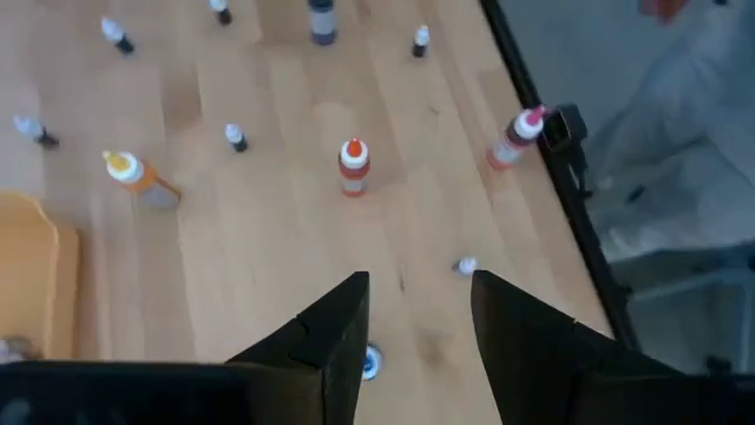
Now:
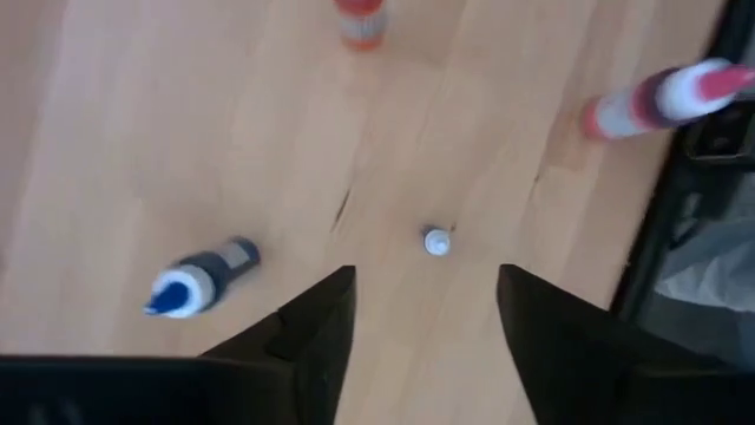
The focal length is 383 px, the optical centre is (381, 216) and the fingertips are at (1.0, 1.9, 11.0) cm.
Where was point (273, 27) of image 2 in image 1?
[305, 209]
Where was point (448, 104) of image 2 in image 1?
[421, 195]
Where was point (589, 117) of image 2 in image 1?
[493, 160]
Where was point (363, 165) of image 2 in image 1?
[398, 252]
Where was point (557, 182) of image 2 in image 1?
[503, 200]
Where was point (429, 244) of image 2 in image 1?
[465, 264]
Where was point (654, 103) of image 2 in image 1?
[518, 135]
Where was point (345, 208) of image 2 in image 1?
[403, 279]
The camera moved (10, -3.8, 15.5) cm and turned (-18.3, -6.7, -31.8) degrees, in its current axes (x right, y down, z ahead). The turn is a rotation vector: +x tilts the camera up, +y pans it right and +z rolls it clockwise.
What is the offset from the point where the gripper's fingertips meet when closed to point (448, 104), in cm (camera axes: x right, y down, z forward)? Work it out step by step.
Match in image 1: (421, 195)
Lens distortion: small
Corrected for the turn = (421, 195) rotated by (18.3, 6.7, 31.8) degrees = (510, 111)
Disparity in x = 510 - 448 = 62 px
Pixels from centre = 510 - 381 = 129 px
Depth = (focal length · move right - pixels from centre · move ahead) / disparity = (383 · 10 - 129 · 15.5) / 62 = (3830 - 1999.5) / 62 = 1830.5 / 62 = 29.5 cm
Right of the camera = (x - centre x) · depth / focal length = (448 - 381) · 29.5 / 383 = 5.2 cm
Down from the camera = (y - centre y) · depth / focal length = (104 - 216) · 29.5 / 383 = -8.6 cm
Offset = (right, down, depth) - fingertips = (5.2, -8.6, 29.5) - (1.0, 1.9, 11.0) = (4.2, -10.5, 18.5) cm
Between the fingers? no
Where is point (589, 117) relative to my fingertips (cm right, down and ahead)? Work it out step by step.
Match in image 1: (493, 160)
Lens distortion: small
Corrected for the turn = (493, 160) rotated by (18.3, 6.7, 31.8) degrees = (603, 118)
Disparity in x = 603 - 589 = 14 px
Pixels from centre = 603 - 381 = 222 px
Depth = (focal length · move right - pixels from centre · move ahead) / disparity = (383 · 10 - 222 · 15.5) / 14 = (3830 - 3441) / 14 = 389 / 14 = 27.8 cm
Right of the camera ≈ 15.2 cm
Down from the camera ≈ -7.3 cm
Offset = (right, down, depth) - fingertips = (15.2, -7.3, 27.8) - (1.0, 1.9, 11.0) = (14.2, -9.2, 16.8) cm
Between the fingers? no
